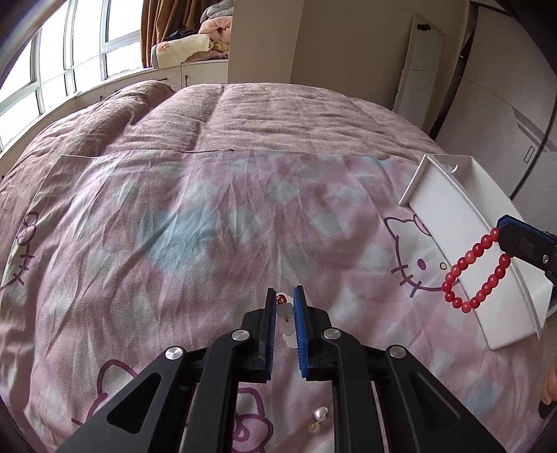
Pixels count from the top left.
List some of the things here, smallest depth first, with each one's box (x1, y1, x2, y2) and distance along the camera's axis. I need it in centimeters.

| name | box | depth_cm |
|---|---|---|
| pearl earring | [308, 406, 331, 434] | 13.1 |
| white cabinet | [181, 61, 228, 87] | 111.4 |

